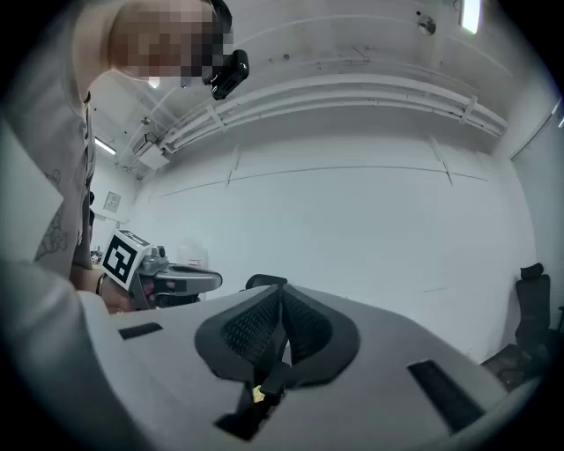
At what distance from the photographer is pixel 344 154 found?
3.663 feet

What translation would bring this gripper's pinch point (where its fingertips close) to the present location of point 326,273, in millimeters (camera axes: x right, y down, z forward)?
(327, 322, 802)

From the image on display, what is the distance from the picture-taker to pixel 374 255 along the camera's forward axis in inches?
32.78

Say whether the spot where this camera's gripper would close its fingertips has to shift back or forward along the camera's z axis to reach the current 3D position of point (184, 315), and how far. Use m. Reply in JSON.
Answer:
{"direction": "back", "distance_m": 0.059}

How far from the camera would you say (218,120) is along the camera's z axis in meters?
1.214

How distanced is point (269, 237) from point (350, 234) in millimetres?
649

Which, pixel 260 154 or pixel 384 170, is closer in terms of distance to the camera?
pixel 384 170

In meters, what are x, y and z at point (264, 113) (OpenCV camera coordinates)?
(-0.183, -1.134, 1.154)

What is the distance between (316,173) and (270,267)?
2.971 ft

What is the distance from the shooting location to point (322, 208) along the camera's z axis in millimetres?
1050

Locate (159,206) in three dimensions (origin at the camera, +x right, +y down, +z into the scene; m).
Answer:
(-2.346, -0.296, 1.993)

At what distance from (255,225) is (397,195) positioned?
1.257 metres

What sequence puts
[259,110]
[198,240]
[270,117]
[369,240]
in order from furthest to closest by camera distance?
[270,117] > [198,240] > [259,110] > [369,240]

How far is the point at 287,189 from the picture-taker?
3.918 feet

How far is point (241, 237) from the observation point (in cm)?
120.9

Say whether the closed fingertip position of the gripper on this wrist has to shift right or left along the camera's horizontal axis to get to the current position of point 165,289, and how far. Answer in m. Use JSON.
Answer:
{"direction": "left", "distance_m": 0.171}

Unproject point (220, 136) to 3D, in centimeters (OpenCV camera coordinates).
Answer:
(-103.9, -145.1, 190.2)

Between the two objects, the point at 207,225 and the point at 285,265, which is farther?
the point at 207,225

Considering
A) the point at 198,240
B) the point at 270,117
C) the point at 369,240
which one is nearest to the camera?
the point at 369,240

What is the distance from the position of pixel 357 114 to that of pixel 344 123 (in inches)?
10.10

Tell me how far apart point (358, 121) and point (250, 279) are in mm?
1938

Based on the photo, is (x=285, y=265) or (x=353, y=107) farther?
(x=353, y=107)

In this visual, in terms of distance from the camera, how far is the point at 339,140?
1173 millimetres

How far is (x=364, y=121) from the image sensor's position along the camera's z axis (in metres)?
1.152

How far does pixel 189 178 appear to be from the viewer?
6.024ft

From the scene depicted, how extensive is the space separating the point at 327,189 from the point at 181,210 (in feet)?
6.393

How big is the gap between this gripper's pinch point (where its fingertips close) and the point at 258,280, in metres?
0.953
